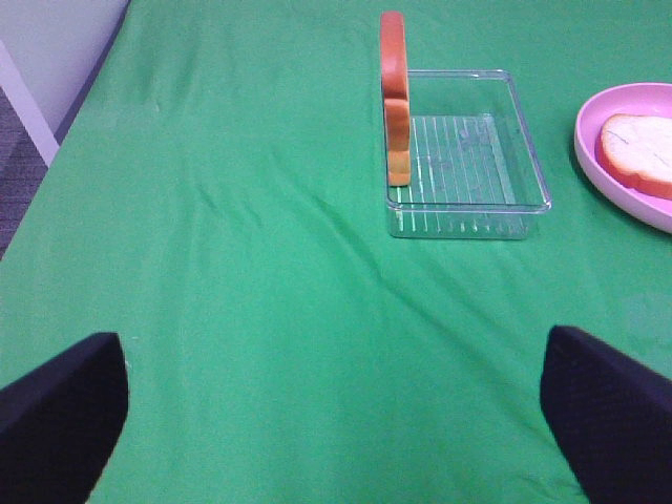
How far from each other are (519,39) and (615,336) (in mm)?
418

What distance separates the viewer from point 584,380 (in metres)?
0.104

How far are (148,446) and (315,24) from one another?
54.4 cm

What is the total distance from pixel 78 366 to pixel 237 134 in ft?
1.525

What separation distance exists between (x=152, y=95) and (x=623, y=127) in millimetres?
498

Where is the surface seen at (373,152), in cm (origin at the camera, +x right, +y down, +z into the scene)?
(4.0, -7.8, 52.8)

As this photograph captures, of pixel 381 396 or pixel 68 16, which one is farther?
pixel 68 16

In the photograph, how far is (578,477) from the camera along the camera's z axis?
0.108 meters

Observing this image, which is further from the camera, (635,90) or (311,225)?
(635,90)

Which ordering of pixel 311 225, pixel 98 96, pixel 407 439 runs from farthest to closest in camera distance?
pixel 98 96 > pixel 311 225 > pixel 407 439

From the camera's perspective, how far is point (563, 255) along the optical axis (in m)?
0.445

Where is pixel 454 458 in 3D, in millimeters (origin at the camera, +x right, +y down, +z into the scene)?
(78, 149, 340)

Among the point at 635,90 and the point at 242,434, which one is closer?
the point at 242,434

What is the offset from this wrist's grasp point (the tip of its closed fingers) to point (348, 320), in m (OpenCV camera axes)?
(0.011, 0.040, 0.282)

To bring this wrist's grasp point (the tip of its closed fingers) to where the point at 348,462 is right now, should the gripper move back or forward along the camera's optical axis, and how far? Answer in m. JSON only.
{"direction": "forward", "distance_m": 0.217}

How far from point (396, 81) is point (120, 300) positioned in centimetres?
28.2

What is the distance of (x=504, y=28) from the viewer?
0.679 meters

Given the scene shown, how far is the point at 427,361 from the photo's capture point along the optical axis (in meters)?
0.383

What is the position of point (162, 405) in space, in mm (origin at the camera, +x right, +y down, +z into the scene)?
(-119, 122, 361)

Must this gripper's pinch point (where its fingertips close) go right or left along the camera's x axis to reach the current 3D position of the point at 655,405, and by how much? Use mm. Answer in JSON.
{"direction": "right", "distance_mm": 52}

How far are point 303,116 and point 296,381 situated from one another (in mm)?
302

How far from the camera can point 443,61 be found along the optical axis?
2.071 ft

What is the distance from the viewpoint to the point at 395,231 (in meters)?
0.458

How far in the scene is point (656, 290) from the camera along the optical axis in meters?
0.423

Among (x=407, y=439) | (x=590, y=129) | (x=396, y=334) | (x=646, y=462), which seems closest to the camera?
(x=646, y=462)

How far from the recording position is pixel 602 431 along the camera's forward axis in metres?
0.099

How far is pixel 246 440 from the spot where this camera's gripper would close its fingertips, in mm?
257
